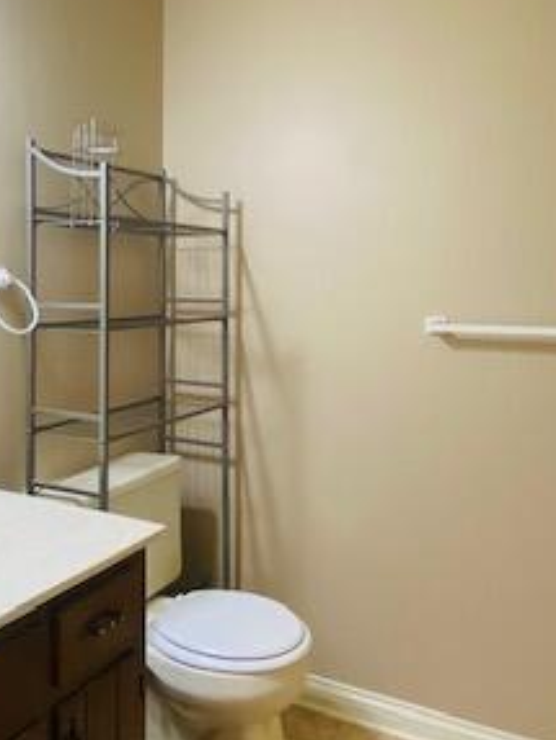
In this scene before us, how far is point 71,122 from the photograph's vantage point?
1.95 metres

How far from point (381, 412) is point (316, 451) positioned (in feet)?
0.77

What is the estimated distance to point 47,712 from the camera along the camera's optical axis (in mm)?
1232

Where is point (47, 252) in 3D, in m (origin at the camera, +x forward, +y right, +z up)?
(1.91, -0.61, 0.31)

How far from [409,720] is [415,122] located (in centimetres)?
166

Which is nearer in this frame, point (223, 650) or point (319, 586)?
point (223, 650)

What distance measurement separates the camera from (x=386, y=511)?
2252 millimetres

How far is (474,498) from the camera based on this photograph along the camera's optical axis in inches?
84.7

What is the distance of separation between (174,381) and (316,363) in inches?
19.7

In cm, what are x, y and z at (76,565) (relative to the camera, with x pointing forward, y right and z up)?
(127, -34, -32)

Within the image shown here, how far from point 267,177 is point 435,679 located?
1.50 meters

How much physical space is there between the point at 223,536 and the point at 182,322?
71cm

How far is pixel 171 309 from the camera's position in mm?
2472

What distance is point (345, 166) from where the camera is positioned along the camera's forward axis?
218 centimetres

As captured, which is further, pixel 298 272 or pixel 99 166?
pixel 298 272

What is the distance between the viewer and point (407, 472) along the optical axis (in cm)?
221

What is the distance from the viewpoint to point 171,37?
7.69 feet

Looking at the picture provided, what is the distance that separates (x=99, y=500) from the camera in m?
1.85

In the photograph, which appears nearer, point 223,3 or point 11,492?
point 11,492

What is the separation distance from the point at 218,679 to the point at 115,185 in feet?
4.35

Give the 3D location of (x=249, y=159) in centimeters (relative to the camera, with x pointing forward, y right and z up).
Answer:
(229, -9, 66)
